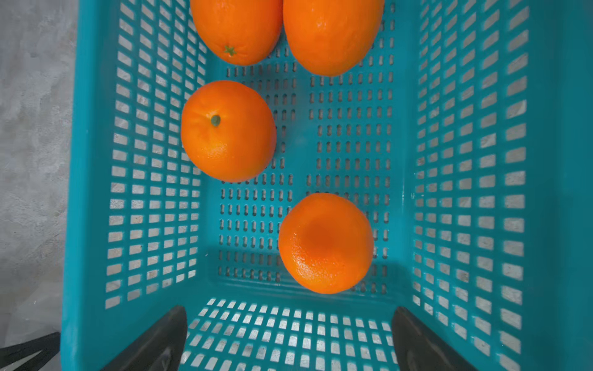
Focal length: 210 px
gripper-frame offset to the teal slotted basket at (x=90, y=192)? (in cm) left: 12.5 centimeters, up: 3.1 centimeters and forward: 5.3 centimeters
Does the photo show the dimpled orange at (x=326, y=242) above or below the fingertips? above
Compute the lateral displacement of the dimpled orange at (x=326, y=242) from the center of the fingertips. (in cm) right: 2.5 centimeters
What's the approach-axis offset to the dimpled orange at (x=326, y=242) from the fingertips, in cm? 5.3 centimeters
